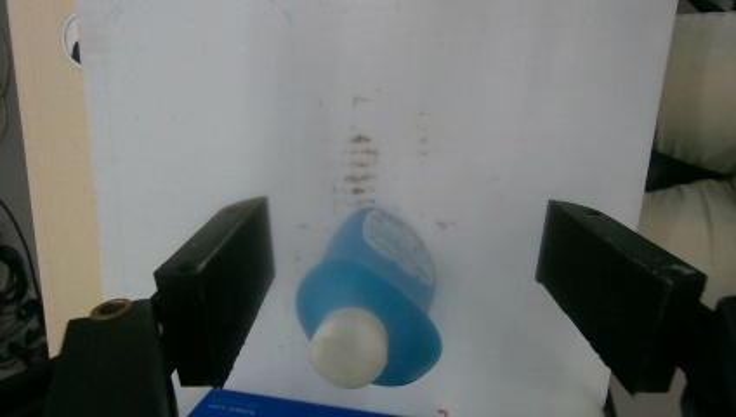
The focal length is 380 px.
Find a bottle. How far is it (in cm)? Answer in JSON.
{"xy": [367, 291], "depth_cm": 17.8}
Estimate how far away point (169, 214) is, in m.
0.365
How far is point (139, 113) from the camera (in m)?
0.352
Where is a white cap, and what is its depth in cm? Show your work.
Position in the image: (348, 344)
Edges: (323, 375), (378, 320)
Apparent span = √((378 − 323)² + (375 − 320)²) = 78 px
Physical span ≈ 3.2 cm
Depth = focal length × physical span ÷ apparent span = 380 × 3.2 ÷ 78 = 15.6 cm
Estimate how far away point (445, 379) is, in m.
0.358
